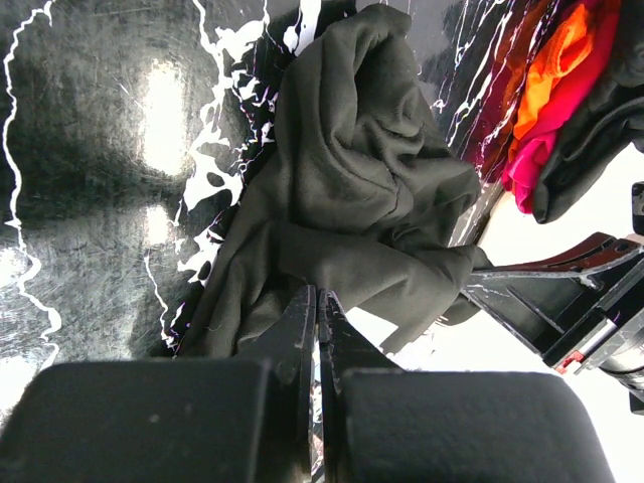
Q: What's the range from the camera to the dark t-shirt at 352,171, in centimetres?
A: ~16.4 centimetres.
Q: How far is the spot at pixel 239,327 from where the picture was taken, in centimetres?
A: ~17.8 centimetres.
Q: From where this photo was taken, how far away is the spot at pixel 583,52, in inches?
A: ~14.3 inches.
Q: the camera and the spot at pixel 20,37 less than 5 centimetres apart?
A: No.
